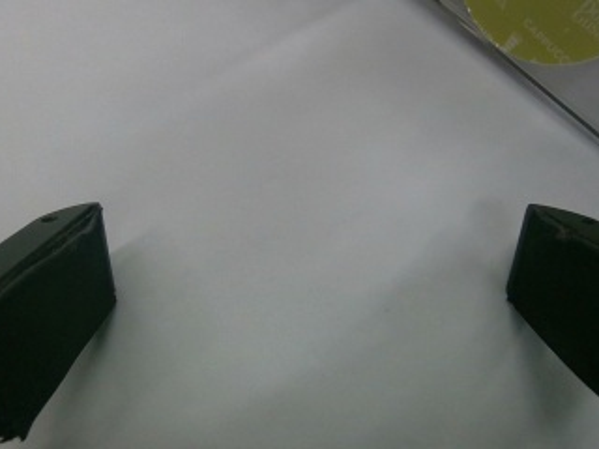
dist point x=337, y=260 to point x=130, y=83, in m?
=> Close to 0.081 m.
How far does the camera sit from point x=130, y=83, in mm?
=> It's 120 mm away.
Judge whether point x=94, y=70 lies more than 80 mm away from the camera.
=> yes
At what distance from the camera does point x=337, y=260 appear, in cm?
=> Around 10.1 cm.
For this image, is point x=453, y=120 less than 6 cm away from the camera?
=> no
